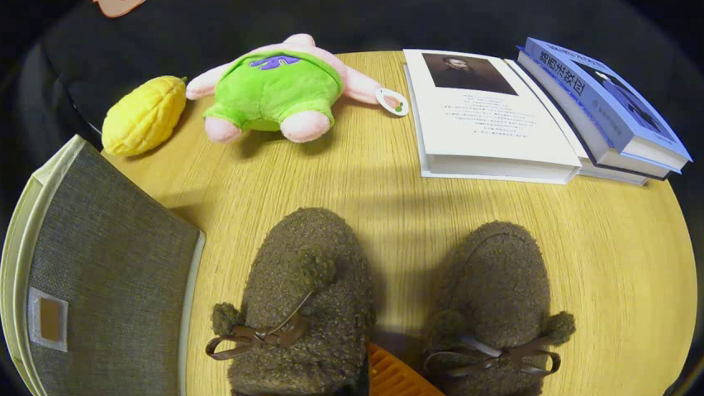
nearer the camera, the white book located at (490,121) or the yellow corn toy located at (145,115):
the white book
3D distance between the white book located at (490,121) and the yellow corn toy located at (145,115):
45.6 centimetres
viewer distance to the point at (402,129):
29.7 centimetres
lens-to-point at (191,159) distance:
33.1 centimetres
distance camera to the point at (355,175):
26.7 centimetres
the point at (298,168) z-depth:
28.5 centimetres
